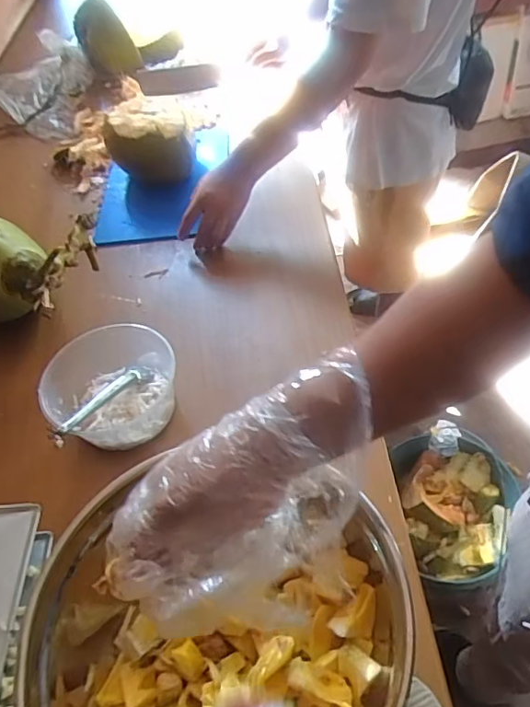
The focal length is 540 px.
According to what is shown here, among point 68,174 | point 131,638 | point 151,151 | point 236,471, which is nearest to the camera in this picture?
point 236,471

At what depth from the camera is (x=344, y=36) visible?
0.751 m

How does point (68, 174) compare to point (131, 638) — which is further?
point (68, 174)

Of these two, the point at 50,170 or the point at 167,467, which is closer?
the point at 167,467

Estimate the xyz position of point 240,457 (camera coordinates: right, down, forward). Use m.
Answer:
(-0.016, 0.071, 0.376)

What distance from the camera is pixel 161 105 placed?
1.063 metres

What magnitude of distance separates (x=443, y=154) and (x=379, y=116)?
0.586 ft

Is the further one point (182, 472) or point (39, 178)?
point (39, 178)

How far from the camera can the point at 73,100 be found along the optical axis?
4.522 feet

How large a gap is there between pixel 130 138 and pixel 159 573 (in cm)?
86.1

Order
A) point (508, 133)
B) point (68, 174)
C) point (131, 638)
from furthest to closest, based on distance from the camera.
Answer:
point (508, 133) → point (68, 174) → point (131, 638)

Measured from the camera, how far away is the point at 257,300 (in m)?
0.905

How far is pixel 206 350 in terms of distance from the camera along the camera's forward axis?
2.715 ft

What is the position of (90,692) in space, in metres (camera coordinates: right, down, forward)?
(-0.157, 0.309, 0.516)

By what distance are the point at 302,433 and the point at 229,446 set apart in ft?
0.168

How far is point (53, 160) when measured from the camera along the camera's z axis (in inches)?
47.29

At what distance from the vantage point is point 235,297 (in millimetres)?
908

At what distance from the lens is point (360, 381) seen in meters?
0.363

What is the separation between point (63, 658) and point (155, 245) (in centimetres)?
67.3

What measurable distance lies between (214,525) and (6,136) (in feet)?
4.214

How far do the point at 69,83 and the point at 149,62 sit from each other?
21.1cm

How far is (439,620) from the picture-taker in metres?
1.263

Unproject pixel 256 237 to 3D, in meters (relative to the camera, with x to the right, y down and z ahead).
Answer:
(-0.013, -0.205, 0.963)
